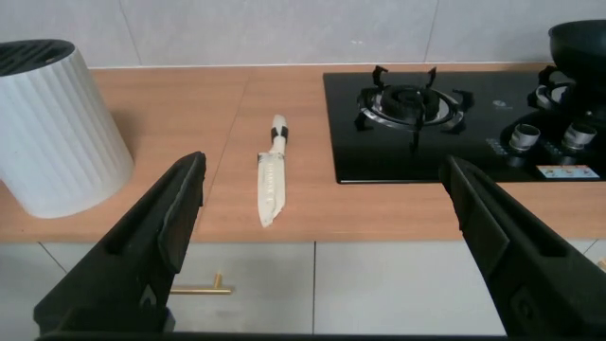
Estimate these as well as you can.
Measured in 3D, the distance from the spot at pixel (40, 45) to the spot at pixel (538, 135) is 770 millimeters.
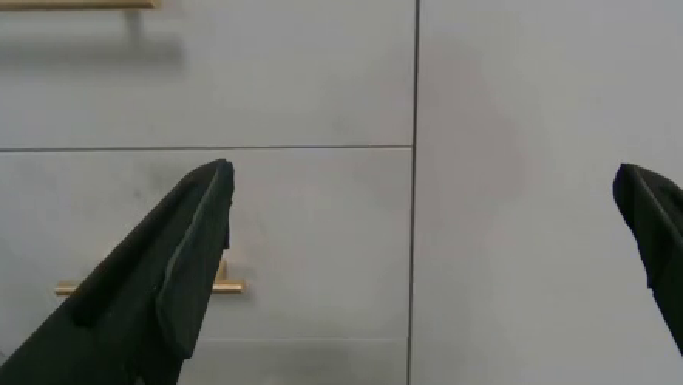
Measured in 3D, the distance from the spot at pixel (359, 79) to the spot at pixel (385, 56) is 24 millimeters.
